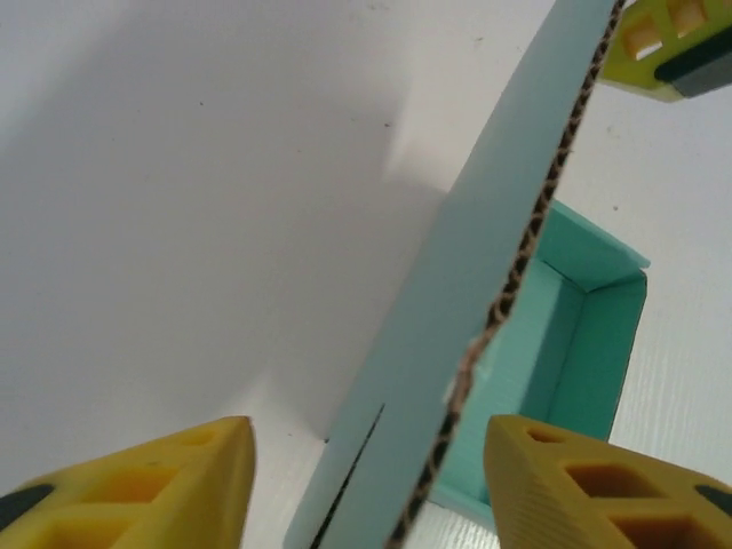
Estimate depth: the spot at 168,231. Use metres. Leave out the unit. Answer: 0.211
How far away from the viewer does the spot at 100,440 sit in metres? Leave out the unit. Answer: 0.181
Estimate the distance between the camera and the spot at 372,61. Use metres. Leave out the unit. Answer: 0.270
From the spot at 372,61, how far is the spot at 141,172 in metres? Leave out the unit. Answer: 0.148
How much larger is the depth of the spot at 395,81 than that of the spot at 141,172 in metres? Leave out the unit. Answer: 0.055
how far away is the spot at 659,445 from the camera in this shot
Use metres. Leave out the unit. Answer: 0.244
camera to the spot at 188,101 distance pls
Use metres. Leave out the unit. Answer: 0.231
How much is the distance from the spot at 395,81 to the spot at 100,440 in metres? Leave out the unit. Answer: 0.240
